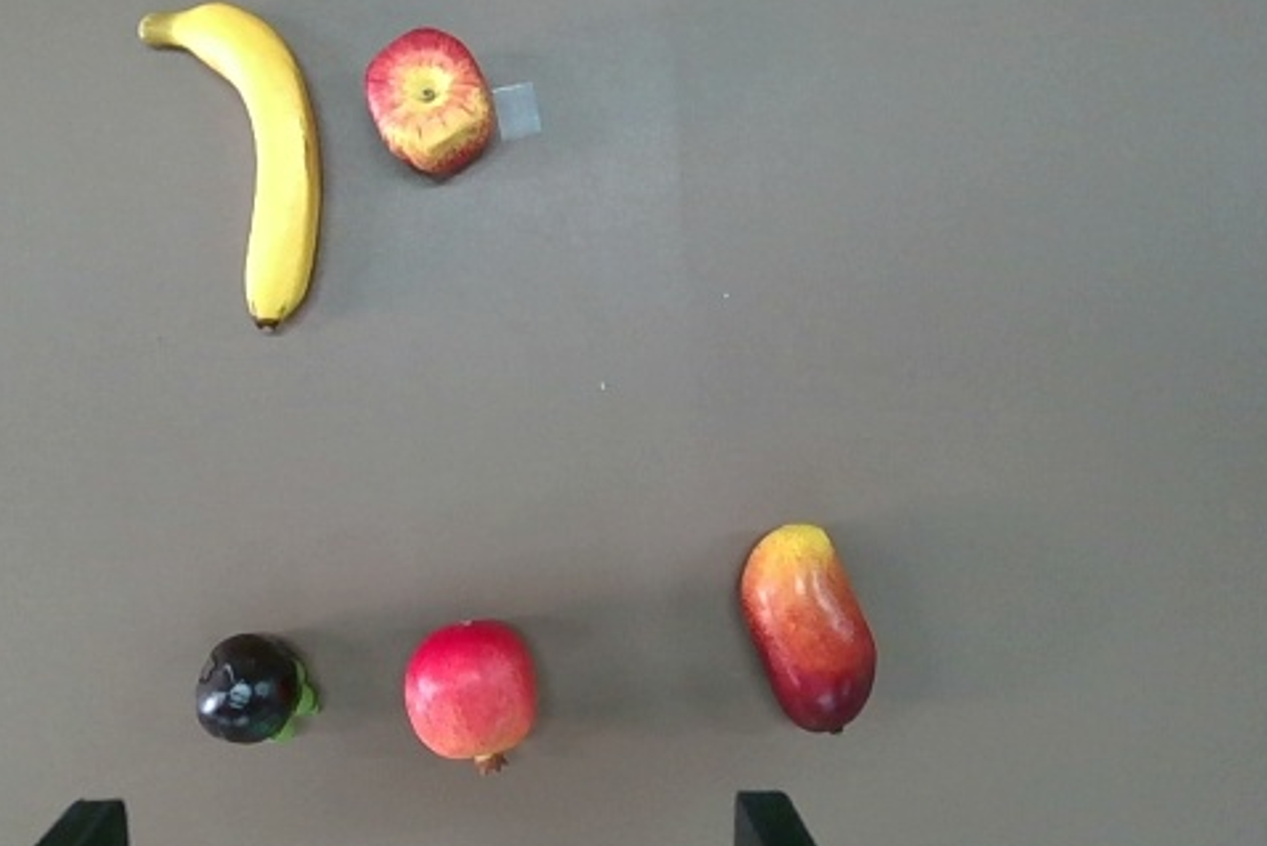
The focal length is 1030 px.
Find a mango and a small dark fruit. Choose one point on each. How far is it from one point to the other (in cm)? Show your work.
Mango: pixel (807, 629), depth ≈ 57.0 cm
Small dark fruit: pixel (253, 688), depth ≈ 58.0 cm
Offset across the image ≈ 31.2 cm
Depth offset = 58.0 − 57.0 = 1.0 cm
Straight-line distance = √(offset across the image² + depth offset²) = √(31.2² + 1.0²) = 31.2 cm
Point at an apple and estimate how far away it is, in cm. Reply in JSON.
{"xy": [430, 102], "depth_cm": 53.6}
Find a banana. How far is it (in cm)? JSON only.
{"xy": [274, 155], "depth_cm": 57.2}
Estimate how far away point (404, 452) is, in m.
0.618
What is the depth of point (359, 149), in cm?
60.1
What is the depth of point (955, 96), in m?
0.588
